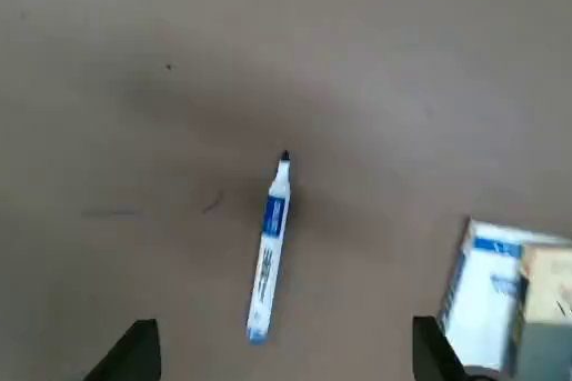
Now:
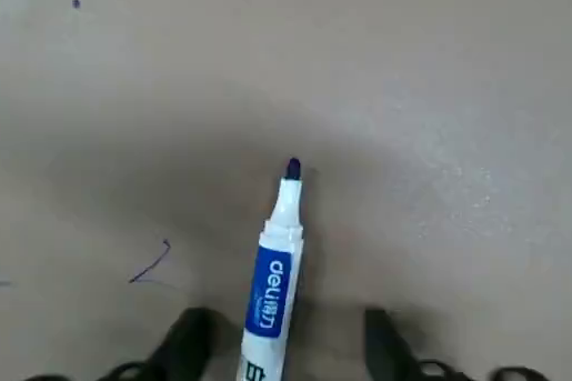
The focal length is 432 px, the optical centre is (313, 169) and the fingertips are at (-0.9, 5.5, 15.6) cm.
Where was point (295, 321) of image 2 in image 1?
[287, 228]
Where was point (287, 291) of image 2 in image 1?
[282, 216]
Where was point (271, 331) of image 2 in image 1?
[275, 233]
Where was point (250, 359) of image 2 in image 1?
[265, 246]
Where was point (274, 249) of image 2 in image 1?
[276, 196]
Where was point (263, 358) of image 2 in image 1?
[271, 245]
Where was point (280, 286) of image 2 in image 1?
[279, 213]
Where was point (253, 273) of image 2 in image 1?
[266, 208]
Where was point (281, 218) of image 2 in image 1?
[280, 180]
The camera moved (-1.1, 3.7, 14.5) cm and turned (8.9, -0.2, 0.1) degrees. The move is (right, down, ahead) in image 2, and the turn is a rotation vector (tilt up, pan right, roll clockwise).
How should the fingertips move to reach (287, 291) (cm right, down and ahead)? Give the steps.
In image 1: (282, 216)
Lens distortion: small
Without the rotation = (282, 216) rotated by (-8.9, 0.2, -0.1) degrees = (283, 286)
Disparity in y = 286 − 291 = -5 px, too small to triangulate
Depth by eye ≈ 14.0 cm
Right of the camera = (x − centre x) × depth / focal length = (287 − 313) × 14.0 / 432 = -0.8 cm
Down from the camera = (y − centre y) × depth / focal length = (291 − 169) × 14.0 / 432 = 4.0 cm
From the fingertips = (right, down, depth) − fingertips = (-0.8, 4.0, 14.0) − (-0.9, 5.5, 15.6) = (0.1, -1.5, -1.6) cm
Between the fingers? maybe
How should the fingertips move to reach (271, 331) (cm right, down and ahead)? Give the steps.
In image 1: (275, 233)
Lens distortion: small
Without the rotation = (275, 233) rotated by (-8.9, 0.2, -0.1) degrees = (275, 304)
Disparity in y = 304 − 331 = -27 px
Pixels from centre = 304 − 169 = 135 px
Depth = (focal length × move down − pixels from centre × move ahead) / disparity = (432 × 3.7 − 135 × 14.5) / (-27) = (1598.4 − 1957.5) / (-27) = -359.1 / (-27) = 13.3 cm
Right of the camera = (x − centre x) × depth / focal length = (271 − 313) × 13.3 / 432 = -1.3 cm
Down from the camera = (y − centre y) × depth / focal length = (331 − 169) × 13.3 / 432 = 5.0 cm
From the fingertips = (right, down, depth) − fingertips = (-1.3, 5.0, 13.3) − (-0.9, 5.5, 15.6) = (-0.4, -0.5, -2.3) cm
Between the fingers? yes
